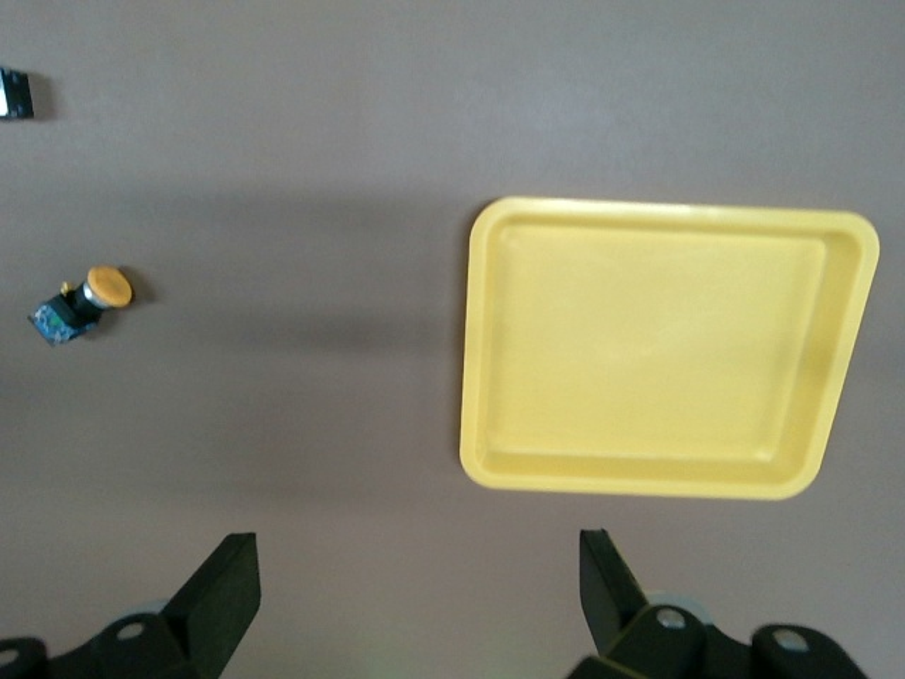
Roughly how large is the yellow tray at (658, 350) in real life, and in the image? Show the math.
True size ≈ 33.0 cm
Opposite edges: (466, 341), (849, 358)
Size in the image = √((849 − 466)² + (358 − 341)²) = 383 px
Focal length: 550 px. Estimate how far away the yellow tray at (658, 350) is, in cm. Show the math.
Depth = focal length × true size ÷ size in the image = 550 × 33.0 ÷ 383 = 47.4 cm
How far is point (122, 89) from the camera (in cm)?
43.6
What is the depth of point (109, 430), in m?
0.53
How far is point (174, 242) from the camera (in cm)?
47.4
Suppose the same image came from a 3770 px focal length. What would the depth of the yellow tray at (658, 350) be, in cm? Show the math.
Depth = focal length × true size ÷ size in the image = 3770 × 33.0 ÷ 383 = 324.8 cm
